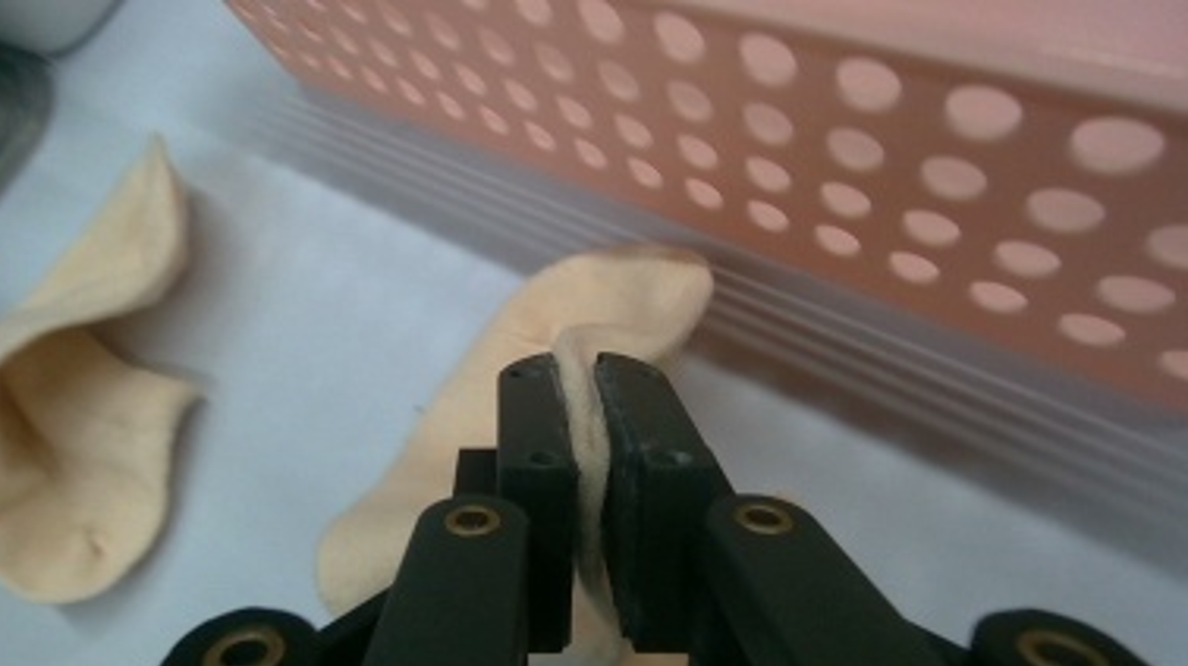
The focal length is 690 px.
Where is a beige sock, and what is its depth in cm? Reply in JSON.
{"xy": [70, 416], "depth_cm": 20.9}
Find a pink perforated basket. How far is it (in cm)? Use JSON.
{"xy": [931, 149], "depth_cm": 10.2}
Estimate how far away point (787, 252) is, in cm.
15.6
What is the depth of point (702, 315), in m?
0.17
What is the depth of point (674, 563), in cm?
8.0
